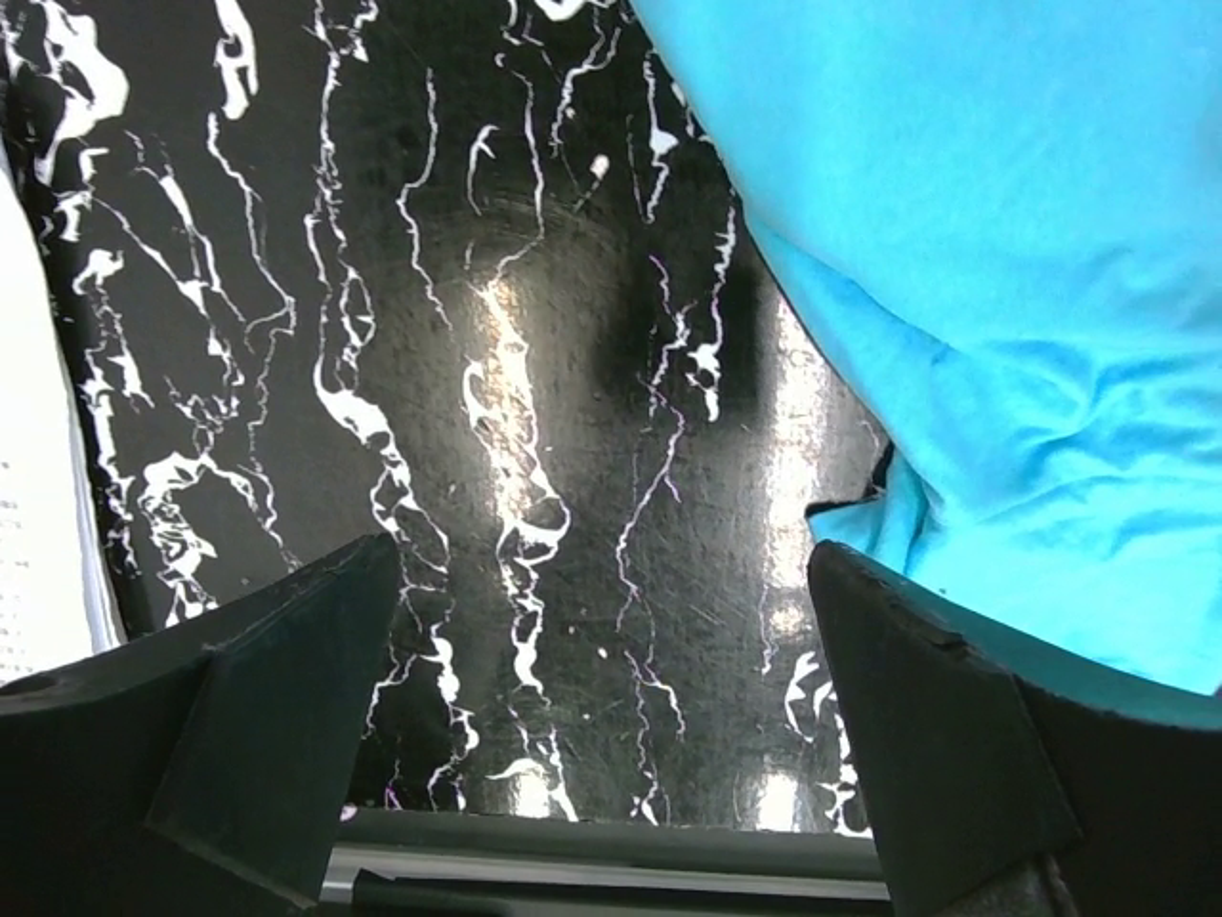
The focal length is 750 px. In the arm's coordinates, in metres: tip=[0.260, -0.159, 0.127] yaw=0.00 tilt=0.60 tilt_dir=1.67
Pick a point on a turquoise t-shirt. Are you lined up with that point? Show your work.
Turquoise t-shirt: at (978, 182)
Spot straight below the gripper: (632, 433)
Error right in the image ≈ 0.094 m
Error up in the image ≈ 0.080 m
Image right, in the arm's axes = (cos(yaw), sin(yaw)) = (cos(0.00), sin(0.00)) = (1.000, 0.000)
Image up, in the arm's axes = (-sin(yaw), cos(yaw)) = (0.000, 1.000)
Move = error right * image right + error up * image up = 0.094 * (1.000, 0.000) + 0.080 * (0.000, 1.000) = (0.094, 0.080) m
Goal = tip + move = (0.260, -0.159) + (0.094, 0.080) = (0.354, -0.079) m
Distance to move = sqrt(0.094^2 + 0.080^2) = 0.123 m
Lined up (within 0.02 m)? 0.123 >= 0.02, so no
